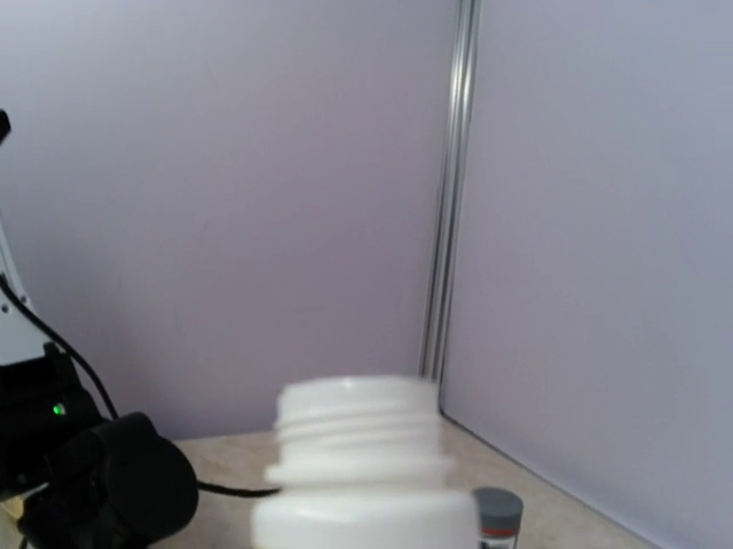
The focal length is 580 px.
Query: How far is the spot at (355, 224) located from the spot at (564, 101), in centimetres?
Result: Best guess: 36.7 cm.
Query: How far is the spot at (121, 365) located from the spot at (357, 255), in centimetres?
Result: Best guess: 39.8 cm.
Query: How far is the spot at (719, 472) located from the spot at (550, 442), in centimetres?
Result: Best guess: 26.3 cm.
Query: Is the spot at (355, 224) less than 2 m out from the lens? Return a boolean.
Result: true
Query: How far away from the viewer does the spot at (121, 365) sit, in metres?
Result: 0.779 m or so.
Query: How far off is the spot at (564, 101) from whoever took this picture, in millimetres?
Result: Roughly 779 mm.
